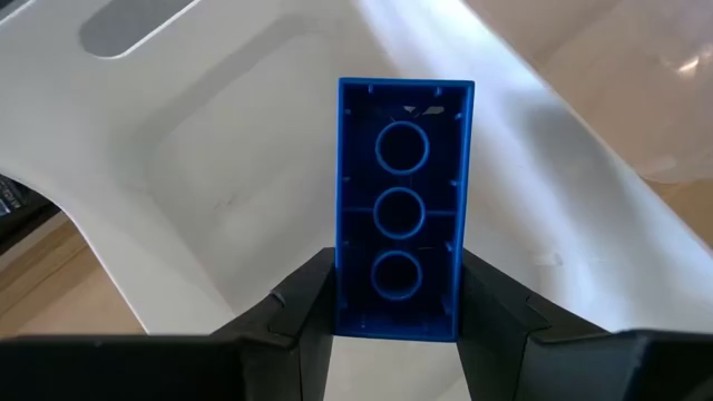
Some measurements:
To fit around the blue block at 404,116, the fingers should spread 3.1 cm.
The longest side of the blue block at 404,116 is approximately 6.2 cm.
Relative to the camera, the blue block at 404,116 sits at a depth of 9.0 cm.
